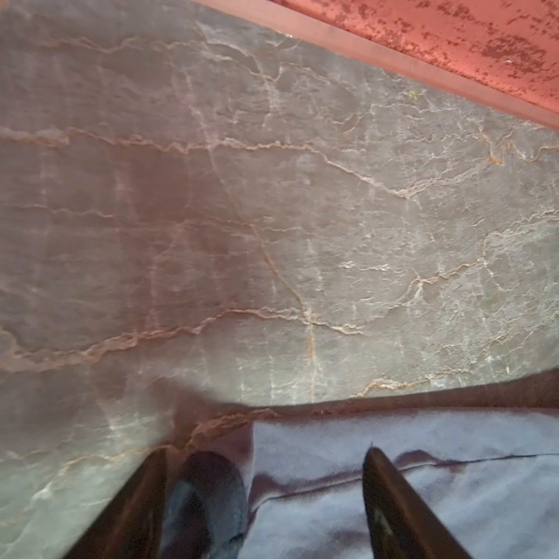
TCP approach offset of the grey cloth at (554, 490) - 5 cm
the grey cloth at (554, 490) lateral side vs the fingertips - right
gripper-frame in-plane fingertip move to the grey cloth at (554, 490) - right by 16 cm, down by 9 cm
